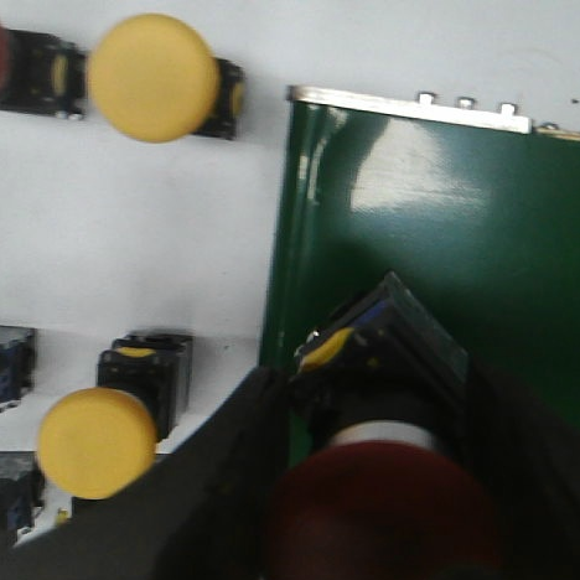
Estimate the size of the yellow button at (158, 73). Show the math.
Actual span ≈ 3.8 cm
Edge pixels: (111, 122), (198, 34)
Span in the image = √((198 − 111)² + (122 − 34)²) = 124 px
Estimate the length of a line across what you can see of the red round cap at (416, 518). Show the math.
Actual span ≈ 3.7 cm
Edge pixels: (268, 518), (497, 518)
Span in the image = 497 − 268 = 229 px
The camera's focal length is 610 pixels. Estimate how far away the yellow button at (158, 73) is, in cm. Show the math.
Distance = focal length × actual span ÷ span in the image = 610 × 3.8 ÷ 124 = 18.7 cm
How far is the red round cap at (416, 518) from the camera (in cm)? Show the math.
Distance = focal length × actual span ÷ span in the image = 610 × 3.7 ÷ 229 = 9.9 cm
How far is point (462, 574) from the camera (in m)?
0.071
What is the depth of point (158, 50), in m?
0.184
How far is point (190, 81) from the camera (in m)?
0.187
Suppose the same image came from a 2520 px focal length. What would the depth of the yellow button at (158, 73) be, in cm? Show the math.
Distance = focal length × actual span ÷ span in the image = 2520 × 3.8 ÷ 124 = 77.2 cm
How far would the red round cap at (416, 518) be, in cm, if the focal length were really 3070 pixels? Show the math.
Distance = focal length × actual span ÷ span in the image = 3070 × 3.7 ÷ 229 = 49.6 cm
